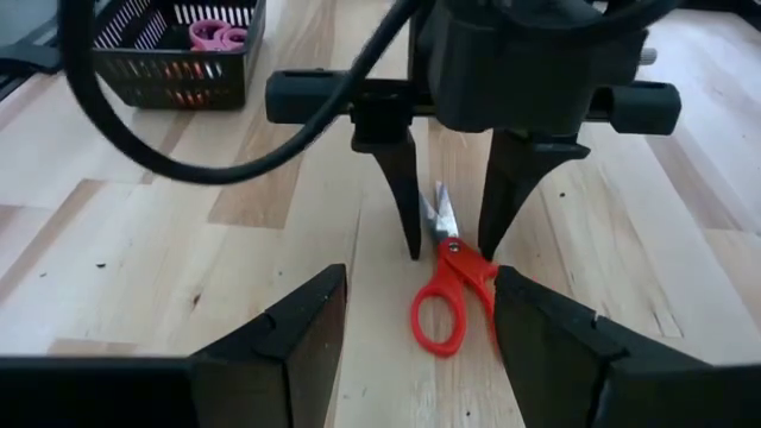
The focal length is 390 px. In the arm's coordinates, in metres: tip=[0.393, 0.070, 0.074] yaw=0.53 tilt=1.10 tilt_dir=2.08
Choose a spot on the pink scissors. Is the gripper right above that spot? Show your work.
Pink scissors: at (215, 36)
Where the gripper would land: (393, 387)
Offset right in the image ~ -0.157 m
Offset up in the image ~ 0.290 m
Image right, in the arm's axes = (cos(yaw), sin(yaw)) = (cos(0.53), sin(0.53)) = (0.863, 0.506)
Image up, in the arm's axes = (-sin(yaw), cos(yaw)) = (-0.506, 0.863)
Move = offset right * image right + offset up * image up = -0.157 * (0.863, 0.506) + 0.290 * (-0.506, 0.863) = (-0.282, 0.171) m
Goal = tip + move = (0.393, 0.070) + (-0.282, 0.171) = (0.111, 0.241) m
Length of the move = sqrt((-0.282)**2 + 0.171**2) = 0.330 m
Lined up (within 0.02 m)? 0.330 >= 0.02, so no
